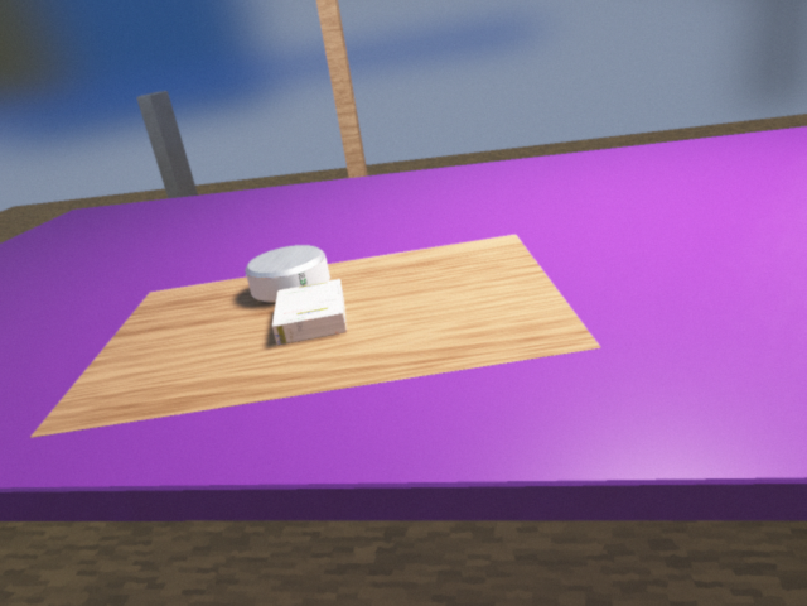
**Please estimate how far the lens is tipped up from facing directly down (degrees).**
around 66°

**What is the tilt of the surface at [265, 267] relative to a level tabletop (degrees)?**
around 1°

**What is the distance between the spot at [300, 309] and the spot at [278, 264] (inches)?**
around 3.8 inches

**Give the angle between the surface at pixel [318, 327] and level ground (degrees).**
around 90°

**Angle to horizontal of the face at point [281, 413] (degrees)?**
around 0°

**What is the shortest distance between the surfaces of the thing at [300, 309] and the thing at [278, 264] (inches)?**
around 0.4 inches

